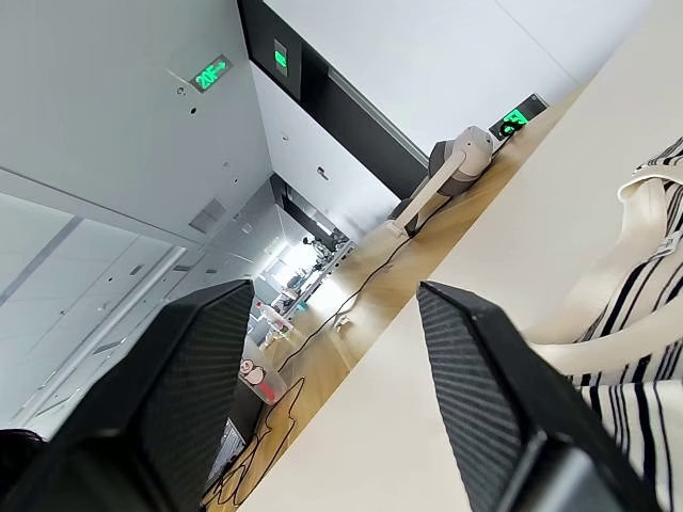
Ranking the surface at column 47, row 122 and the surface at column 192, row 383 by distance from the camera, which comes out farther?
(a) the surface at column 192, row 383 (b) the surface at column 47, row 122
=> b
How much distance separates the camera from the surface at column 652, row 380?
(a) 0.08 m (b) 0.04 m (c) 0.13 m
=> c
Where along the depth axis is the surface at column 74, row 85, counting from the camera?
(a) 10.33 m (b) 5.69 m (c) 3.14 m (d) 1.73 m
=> d
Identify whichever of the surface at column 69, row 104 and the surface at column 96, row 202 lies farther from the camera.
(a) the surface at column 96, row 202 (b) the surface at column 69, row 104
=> a
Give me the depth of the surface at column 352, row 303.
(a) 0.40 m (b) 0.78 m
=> b
